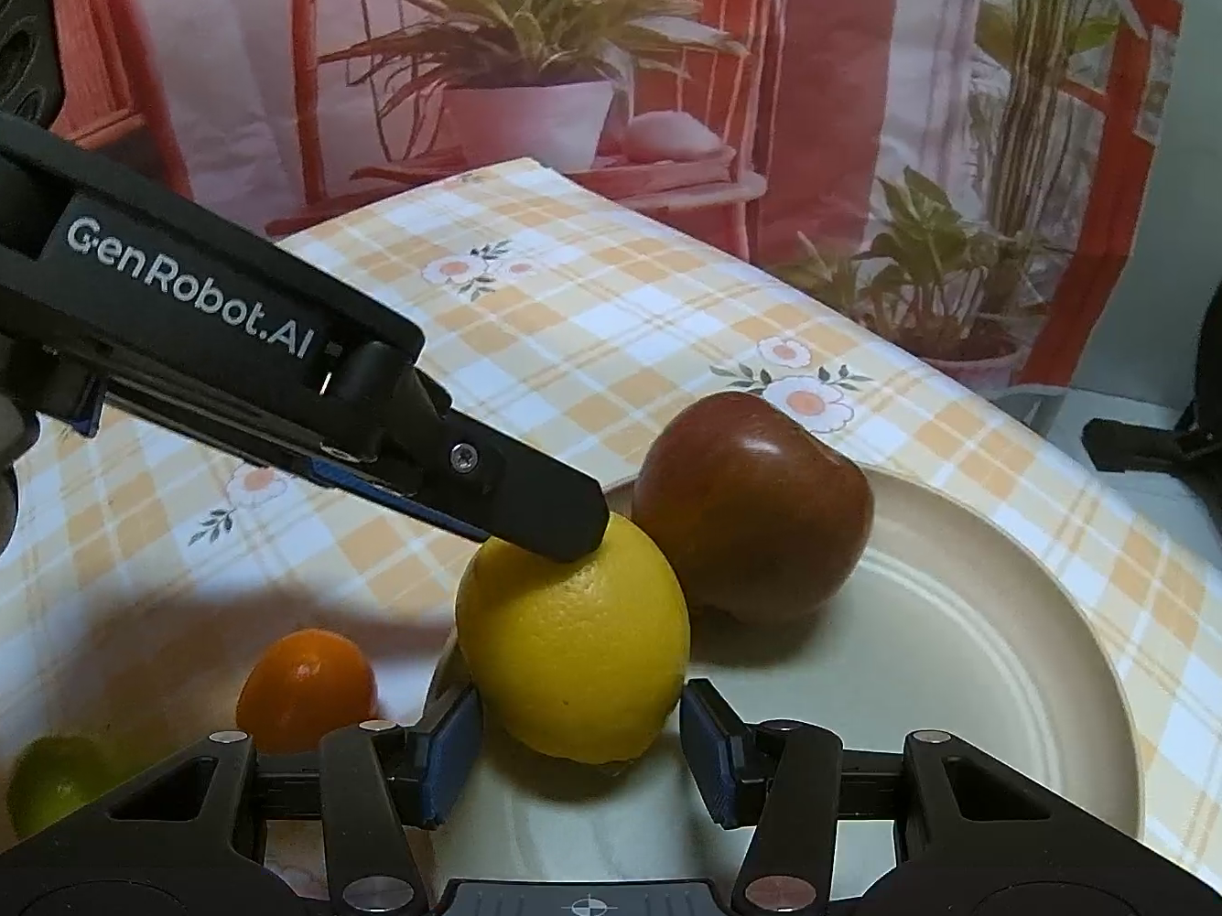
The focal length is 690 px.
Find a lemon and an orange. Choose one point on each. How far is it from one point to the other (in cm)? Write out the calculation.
Lemon: pixel (574, 651), depth ≈ 12.8 cm
Orange: pixel (309, 684), depth ≈ 16.3 cm
Difference across the image ≈ 7.0 cm
Depth difference = 16.3 − 12.8 = 3.5 cm
Distance = √(difference across the image² + depth difference²) = √(7.0² + 3.5²) = 7.8 cm
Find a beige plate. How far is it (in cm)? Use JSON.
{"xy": [950, 630], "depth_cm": 18.8}
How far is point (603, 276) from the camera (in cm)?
35.2
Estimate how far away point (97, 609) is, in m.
0.22
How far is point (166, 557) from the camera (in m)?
0.23
